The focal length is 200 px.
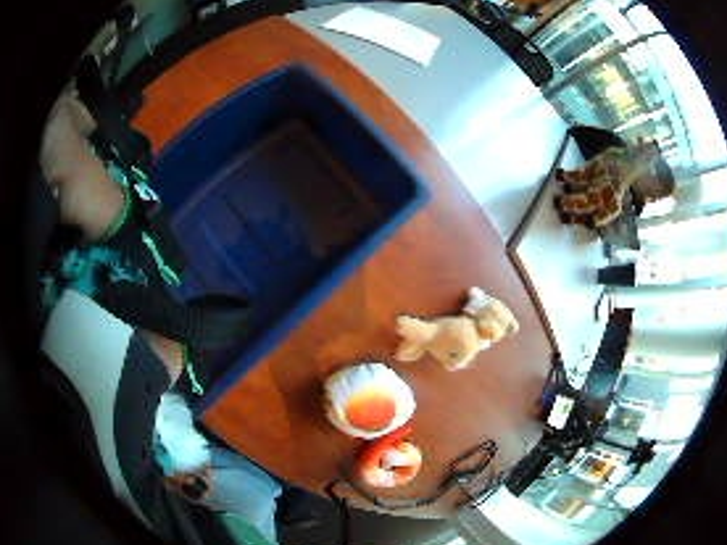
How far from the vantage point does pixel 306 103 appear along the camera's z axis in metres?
0.202

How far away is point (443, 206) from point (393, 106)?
211 millimetres

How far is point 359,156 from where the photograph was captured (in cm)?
21.9

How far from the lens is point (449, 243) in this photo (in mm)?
304

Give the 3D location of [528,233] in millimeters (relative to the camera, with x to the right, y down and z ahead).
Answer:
(353, -79, 336)

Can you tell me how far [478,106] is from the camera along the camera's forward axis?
33.8 cm

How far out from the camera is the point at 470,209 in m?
0.317

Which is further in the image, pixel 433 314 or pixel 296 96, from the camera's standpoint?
pixel 433 314

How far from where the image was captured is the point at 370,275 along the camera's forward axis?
0.274 m

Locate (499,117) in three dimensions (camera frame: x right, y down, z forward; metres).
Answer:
(0.356, -0.410, 0.354)

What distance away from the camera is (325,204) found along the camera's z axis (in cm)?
25.7

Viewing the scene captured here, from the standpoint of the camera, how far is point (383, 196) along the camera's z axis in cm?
24.3

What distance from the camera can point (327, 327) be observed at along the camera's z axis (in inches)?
10.30

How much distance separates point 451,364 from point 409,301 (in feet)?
0.355

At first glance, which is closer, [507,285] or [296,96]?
[296,96]

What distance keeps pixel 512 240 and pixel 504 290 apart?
10.6cm

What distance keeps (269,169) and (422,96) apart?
339 mm

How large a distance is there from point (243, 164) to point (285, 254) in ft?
0.476

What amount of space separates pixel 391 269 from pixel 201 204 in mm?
284

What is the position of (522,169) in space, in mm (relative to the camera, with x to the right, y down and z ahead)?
(398, -253, 362)

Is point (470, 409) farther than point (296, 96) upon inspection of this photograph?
Yes
